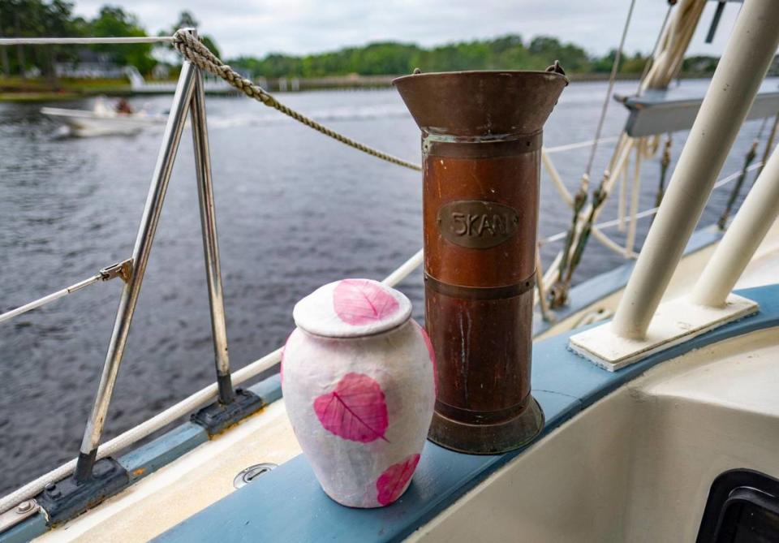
Q: From the camera, how far is the white ceramic urn in millimetres? No need to be exact. Number only.
A: 712
Q: depth check: point 561,448 vs the copper vessel, which is farther
A: point 561,448
Q: The deck mounting plate near 659,331 nearer to the lens than the urn lid?
A: No.
Q: I need to know: is point 774,30 nearer the camera than point 616,409 is?
A: Yes.
Q: Range to point 449,163 in millimetres? No need to be exact. Number only.
A: 820
Q: Quick check: how far is the white ceramic urn near 359,390 from point 774,30 in millimetres? No need to be exact. Number only.
A: 673
